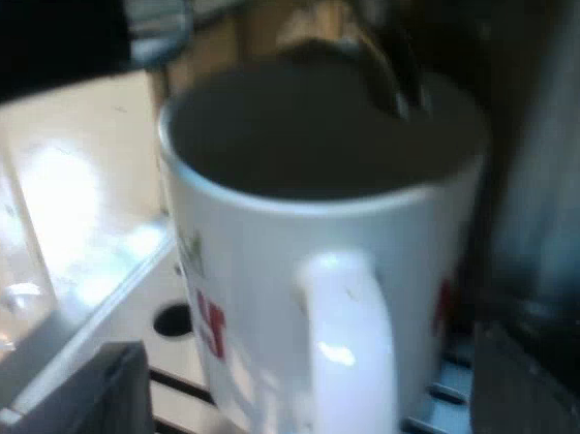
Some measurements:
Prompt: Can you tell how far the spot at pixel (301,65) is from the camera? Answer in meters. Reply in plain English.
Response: The range from the camera to the spot at pixel (301,65) is 0.163 m.

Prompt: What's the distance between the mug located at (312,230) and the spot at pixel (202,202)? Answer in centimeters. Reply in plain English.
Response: Going straight from the mug located at (312,230) to the spot at pixel (202,202) covers 2.6 cm.

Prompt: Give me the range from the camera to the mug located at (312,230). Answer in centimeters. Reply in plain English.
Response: The estimated depth of the mug located at (312,230) from the camera is 13.1 cm.

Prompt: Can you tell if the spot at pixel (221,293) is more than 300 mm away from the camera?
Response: No

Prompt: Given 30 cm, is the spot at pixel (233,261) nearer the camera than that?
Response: Yes

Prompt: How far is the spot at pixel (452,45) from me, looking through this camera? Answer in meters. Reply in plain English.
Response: In camera coordinates, the spot at pixel (452,45) has a depth of 0.174 m.

